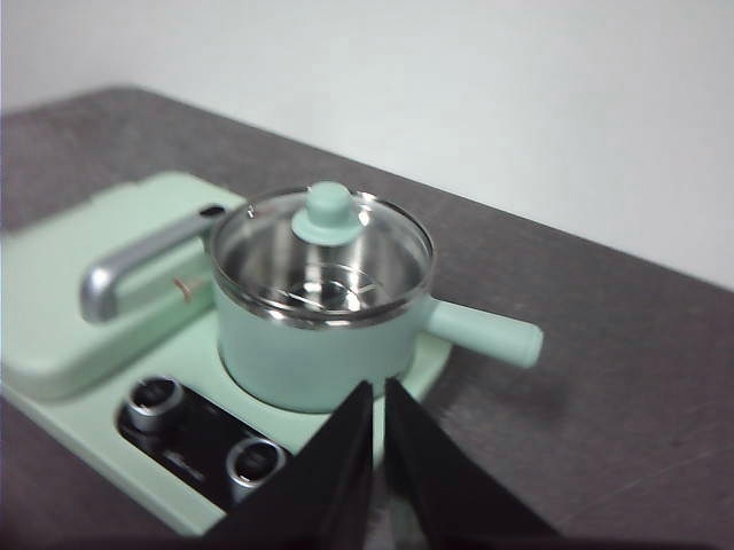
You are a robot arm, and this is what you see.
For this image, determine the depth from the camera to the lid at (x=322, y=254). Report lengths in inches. Approx. 16.1 in
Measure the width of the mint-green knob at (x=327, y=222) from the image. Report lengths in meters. Approx. 0.044 m
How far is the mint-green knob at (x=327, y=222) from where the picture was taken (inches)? Approx. 13.5 in
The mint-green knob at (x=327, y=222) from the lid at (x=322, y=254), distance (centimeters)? Approx. 7.0 cm
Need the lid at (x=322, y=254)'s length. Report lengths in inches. Approx. 6.0 in
